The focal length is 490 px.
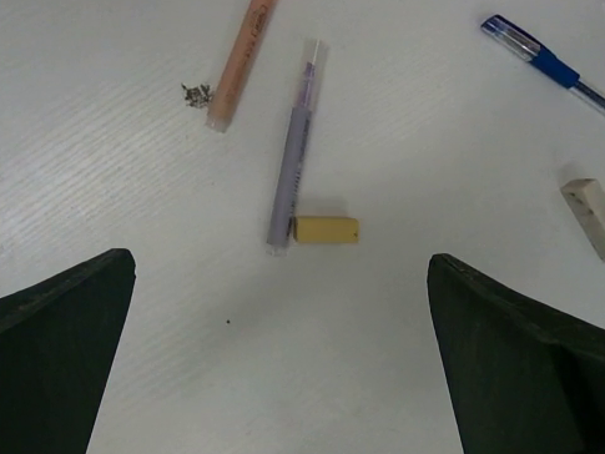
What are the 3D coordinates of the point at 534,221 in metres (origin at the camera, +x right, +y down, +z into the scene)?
(0.138, -0.003, 0.290)

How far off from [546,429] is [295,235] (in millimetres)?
187

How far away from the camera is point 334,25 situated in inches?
10.44

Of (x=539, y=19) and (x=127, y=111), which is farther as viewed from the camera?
(x=539, y=19)

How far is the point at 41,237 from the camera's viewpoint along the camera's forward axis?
0.832ft

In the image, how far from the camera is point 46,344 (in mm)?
100

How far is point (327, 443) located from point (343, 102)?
193 millimetres

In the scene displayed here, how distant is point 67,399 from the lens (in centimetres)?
11.0

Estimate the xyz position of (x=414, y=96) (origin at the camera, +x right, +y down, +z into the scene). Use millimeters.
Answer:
(64, -74, 275)

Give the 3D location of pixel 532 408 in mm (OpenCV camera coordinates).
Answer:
(40, 31, 86)

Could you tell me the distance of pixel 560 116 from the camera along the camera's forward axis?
0.287 metres

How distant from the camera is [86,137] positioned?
252 mm

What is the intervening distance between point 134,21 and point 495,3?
8.03 inches

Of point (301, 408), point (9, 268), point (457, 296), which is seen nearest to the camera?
point (457, 296)

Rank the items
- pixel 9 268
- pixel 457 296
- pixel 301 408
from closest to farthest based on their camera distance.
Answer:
pixel 457 296
pixel 9 268
pixel 301 408

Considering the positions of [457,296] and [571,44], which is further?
[571,44]

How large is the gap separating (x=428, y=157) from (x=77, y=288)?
21.3 centimetres

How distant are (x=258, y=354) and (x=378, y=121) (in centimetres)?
14.6

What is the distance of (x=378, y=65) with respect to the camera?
270 mm

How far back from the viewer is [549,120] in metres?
0.287

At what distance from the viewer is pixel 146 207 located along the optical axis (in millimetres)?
259
